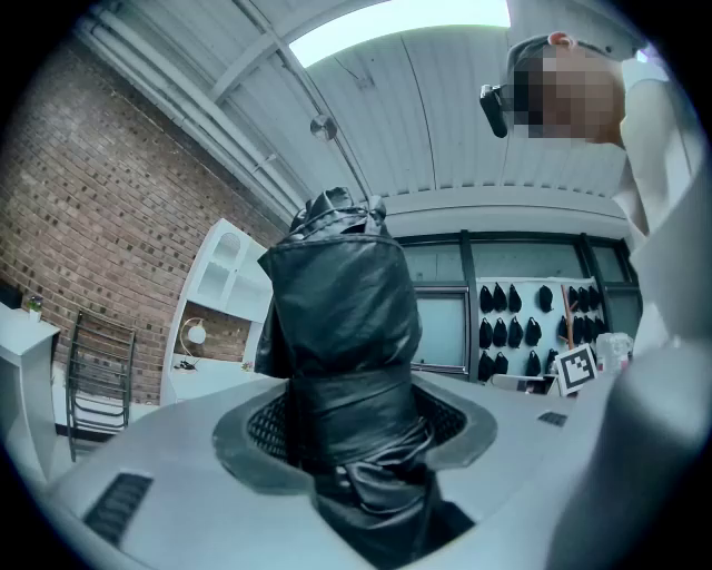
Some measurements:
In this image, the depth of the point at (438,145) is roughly 1.22 meters.
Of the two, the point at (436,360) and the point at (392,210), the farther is the point at (392,210).
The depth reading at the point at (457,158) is 1.28 meters.
